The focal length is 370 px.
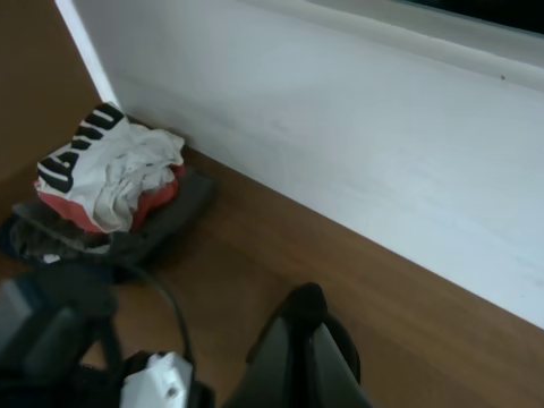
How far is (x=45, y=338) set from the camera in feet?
0.797

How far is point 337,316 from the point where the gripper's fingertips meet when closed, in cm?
51.9

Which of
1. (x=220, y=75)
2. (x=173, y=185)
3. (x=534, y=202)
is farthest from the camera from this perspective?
(x=173, y=185)

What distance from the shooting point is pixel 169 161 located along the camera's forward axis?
0.675 meters

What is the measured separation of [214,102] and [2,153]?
46.7 cm

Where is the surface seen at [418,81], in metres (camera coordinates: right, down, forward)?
(0.173, -0.145, 0.420)

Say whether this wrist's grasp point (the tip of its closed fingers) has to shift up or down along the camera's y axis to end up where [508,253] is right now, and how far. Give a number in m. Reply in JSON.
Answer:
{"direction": "down", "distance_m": 0.035}

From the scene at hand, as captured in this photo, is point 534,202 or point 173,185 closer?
point 534,202

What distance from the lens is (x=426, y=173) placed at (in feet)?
1.635

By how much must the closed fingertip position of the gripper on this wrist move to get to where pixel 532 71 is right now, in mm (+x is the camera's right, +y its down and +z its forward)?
(249, -164, 246)

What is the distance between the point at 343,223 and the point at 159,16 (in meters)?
0.487

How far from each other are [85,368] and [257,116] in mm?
465

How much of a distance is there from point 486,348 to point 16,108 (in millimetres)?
968

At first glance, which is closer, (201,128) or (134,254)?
(134,254)

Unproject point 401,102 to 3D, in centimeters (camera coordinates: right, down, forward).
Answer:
(16.4, -12.8, 45.2)

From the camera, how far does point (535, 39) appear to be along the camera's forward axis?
342 millimetres

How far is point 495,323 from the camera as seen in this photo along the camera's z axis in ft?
1.830

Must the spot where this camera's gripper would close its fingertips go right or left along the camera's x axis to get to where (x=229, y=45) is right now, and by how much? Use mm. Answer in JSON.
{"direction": "left", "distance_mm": 72}

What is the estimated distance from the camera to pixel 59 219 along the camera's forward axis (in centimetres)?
63.8

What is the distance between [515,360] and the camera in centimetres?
52.1

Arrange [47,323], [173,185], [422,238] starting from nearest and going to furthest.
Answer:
[47,323] < [422,238] < [173,185]

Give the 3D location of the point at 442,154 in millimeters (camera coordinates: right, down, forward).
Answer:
(222, -64, 463)

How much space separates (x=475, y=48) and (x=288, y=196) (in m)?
0.448

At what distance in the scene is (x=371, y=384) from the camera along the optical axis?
51.4 cm

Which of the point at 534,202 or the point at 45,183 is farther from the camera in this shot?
the point at 45,183

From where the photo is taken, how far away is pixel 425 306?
583 millimetres

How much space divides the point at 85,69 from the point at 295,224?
593mm
